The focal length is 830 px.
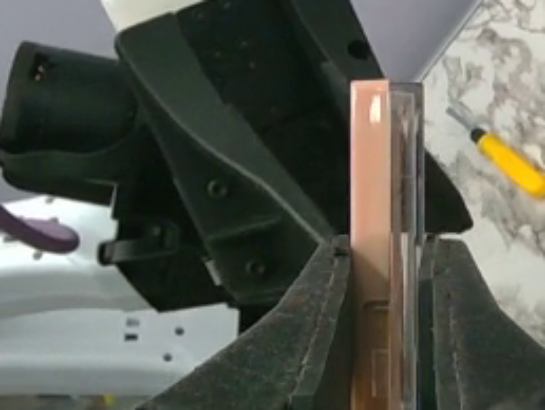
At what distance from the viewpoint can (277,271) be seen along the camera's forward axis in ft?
0.914

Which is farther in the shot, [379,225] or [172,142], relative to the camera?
[172,142]

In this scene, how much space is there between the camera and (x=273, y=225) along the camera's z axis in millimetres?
273

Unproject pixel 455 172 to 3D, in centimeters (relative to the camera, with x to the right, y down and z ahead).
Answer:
(15.2, -2.7, 68.1)

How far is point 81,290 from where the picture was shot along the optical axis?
0.466 m

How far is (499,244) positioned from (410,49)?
0.275 m

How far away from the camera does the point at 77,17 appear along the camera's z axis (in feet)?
2.331

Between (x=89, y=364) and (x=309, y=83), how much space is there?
0.999ft

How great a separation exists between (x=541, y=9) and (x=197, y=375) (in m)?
0.644

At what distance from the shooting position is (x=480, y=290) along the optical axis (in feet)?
0.366

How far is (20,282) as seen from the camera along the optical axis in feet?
1.526

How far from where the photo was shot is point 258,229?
27.7 centimetres

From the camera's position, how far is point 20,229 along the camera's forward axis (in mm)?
407

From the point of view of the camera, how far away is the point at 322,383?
0.090m

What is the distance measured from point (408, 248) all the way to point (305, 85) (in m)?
0.153

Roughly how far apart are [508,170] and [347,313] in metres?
0.520

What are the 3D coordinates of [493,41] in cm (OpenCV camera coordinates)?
(19.2, -14.3, 70.1)

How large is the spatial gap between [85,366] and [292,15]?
31.6cm

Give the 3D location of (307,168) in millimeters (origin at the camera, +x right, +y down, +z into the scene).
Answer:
(12, -13, 285)

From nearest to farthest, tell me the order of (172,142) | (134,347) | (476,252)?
(172,142), (134,347), (476,252)

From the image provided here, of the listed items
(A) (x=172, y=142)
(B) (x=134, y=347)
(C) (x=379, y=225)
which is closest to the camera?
(C) (x=379, y=225)

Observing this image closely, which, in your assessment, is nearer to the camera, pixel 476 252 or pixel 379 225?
pixel 379 225
